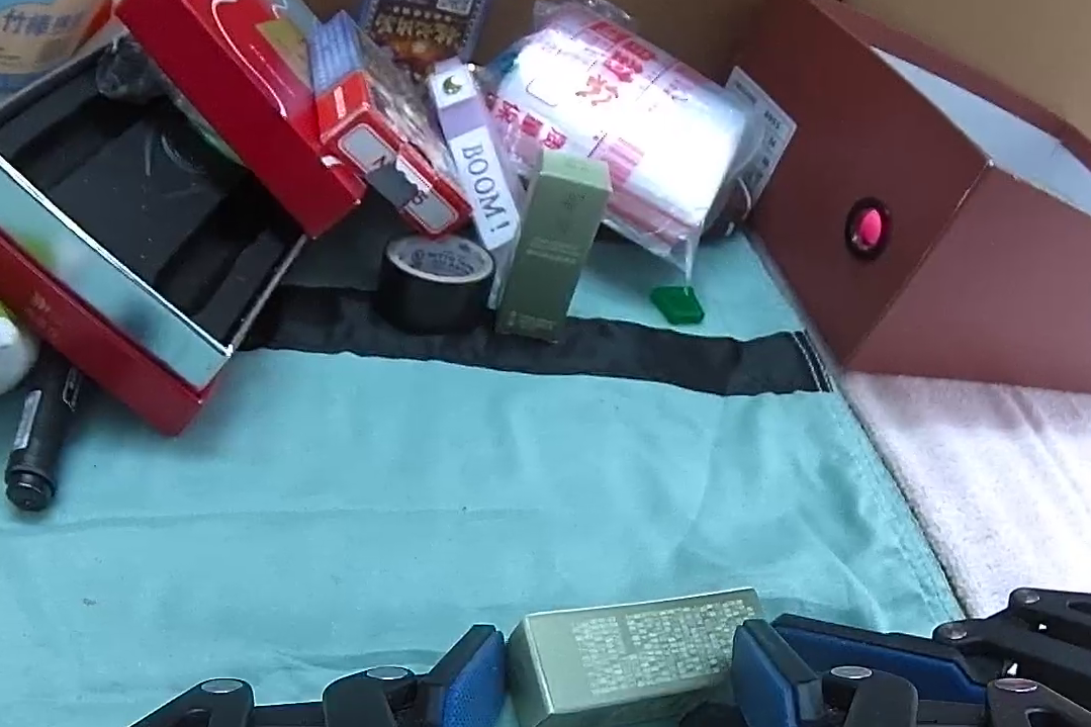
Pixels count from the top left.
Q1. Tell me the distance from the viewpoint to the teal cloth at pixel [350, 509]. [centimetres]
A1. About 18.6 centimetres.

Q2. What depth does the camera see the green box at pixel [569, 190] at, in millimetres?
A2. Somewhere near 219 millimetres.

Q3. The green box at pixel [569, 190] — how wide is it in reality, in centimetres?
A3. Just about 2.2 centimetres.

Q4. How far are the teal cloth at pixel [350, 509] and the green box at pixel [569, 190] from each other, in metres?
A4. My estimate is 0.114 metres.

